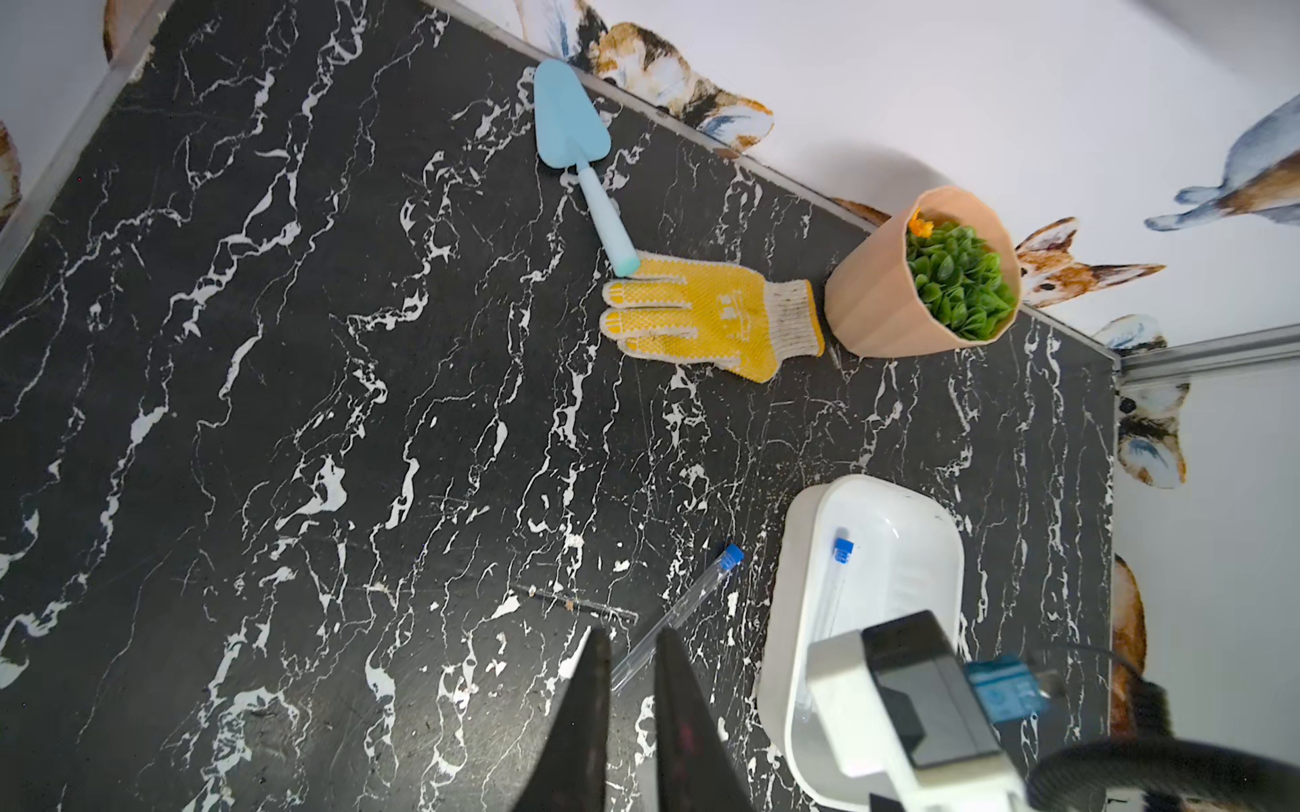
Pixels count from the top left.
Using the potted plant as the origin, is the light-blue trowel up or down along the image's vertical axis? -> up
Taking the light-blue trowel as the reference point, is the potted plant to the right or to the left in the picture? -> right
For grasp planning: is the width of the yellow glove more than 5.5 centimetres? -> yes
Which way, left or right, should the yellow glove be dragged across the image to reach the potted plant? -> right
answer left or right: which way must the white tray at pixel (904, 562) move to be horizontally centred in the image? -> left
